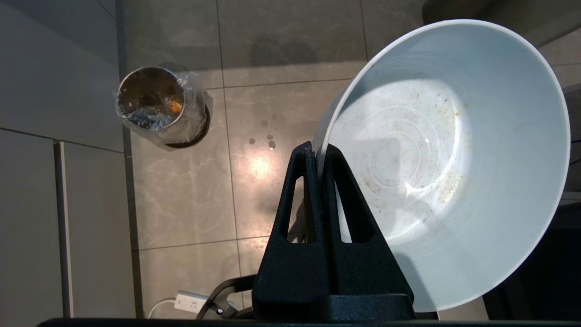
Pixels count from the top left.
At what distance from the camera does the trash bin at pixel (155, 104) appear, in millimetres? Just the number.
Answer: 973
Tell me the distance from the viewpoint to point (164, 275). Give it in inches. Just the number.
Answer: 43.7
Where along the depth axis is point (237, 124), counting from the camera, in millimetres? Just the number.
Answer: 1156
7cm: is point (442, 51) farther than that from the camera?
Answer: Yes.
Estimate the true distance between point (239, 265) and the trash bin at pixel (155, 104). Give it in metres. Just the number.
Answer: 0.661
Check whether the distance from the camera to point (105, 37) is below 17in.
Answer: No.
